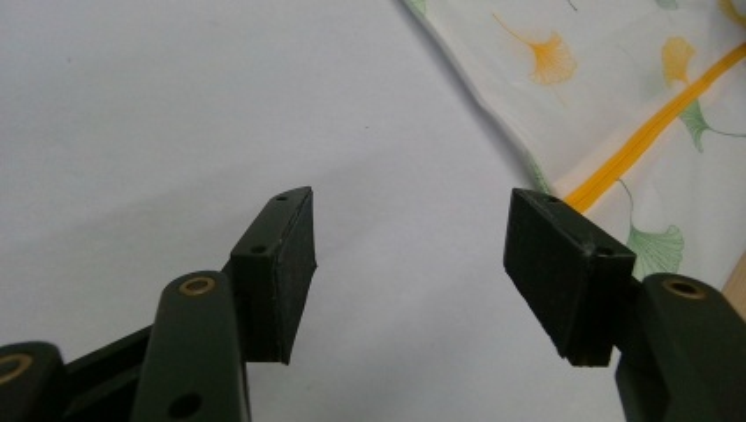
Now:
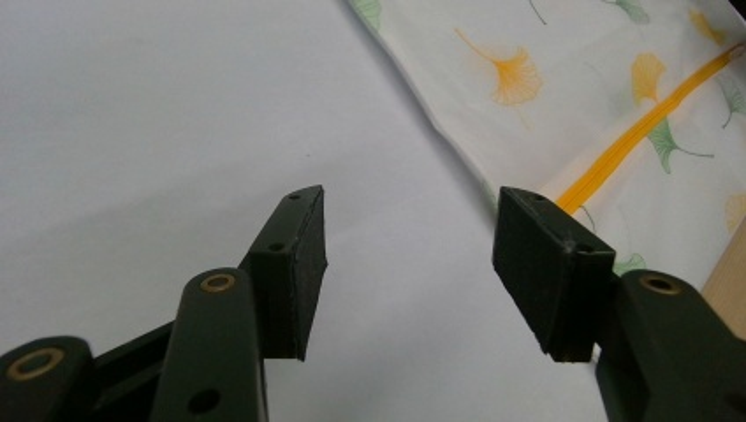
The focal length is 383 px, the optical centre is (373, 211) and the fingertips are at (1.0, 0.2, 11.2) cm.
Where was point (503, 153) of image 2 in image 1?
[543, 128]
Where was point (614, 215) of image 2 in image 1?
[650, 189]
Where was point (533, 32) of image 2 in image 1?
[566, 18]
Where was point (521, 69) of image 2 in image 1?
[556, 52]
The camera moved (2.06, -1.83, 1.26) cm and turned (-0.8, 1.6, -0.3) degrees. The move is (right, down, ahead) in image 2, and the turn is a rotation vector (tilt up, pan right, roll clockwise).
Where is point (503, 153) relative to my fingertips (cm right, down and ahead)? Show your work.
Same point in image 1: (543, 128)
Lens distortion: small
With the camera's turn undone = (543, 128) rotated by (0.8, -1.6, 0.3) degrees = (531, 124)
Disparity in y = 124 − 153 = -29 px
Pixels from centre = 124 − 211 = -87 px
Depth = (focal length × move down − pixels from centre × move ahead) ÷ disparity = (383 × (-1.83) − (-87) × 1.26) ÷ (-29) = (-700.89 − (-109.62)) ÷ (-29) = -591.27 ÷ (-29) = 20.4 cm
Right of the camera = (x − centre x) × depth ÷ focal length = (503 − 373) × 20.4 ÷ 383 = 6.9 cm
Down from the camera = (y − centre y) × depth ÷ focal length = (153 − 211) × 20.4 ÷ 383 = -3.1 cm
From the fingertips = (right, down, depth) − fingertips = (6.9, -3.1, 20.4) − (1.0, 0.2, 11.2) = (5.9, -3.3, 9.2) cm
Is that point where the fingertips would close? no
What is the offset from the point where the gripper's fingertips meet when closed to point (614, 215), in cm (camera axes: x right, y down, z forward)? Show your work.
Same point in image 1: (650, 189)
Lens distortion: small
With the camera's turn undone = (650, 189) rotated by (0.8, -1.6, 0.3) degrees = (634, 186)
Disparity in y = 186 − 215 = -29 px
Pixels from centre = 186 − 211 = -25 px
Depth = (focal length × move down − pixels from centre × move ahead) ÷ disparity = (383 × (-1.83) − (-25) × 1.26) ÷ (-29) = (-700.89 − (-31.5)) ÷ (-29) = -669.39 ÷ (-29) = 23.1 cm
Right of the camera ≈ 14.7 cm
Down from the camera ≈ 0.2 cm
From the fingertips = (right, down, depth) − fingertips = (14.7, 0.2, 23.1) − (1.0, 0.2, 11.2) = (13.7, 0.0, 11.9) cm
Is that point where the fingertips would close? no
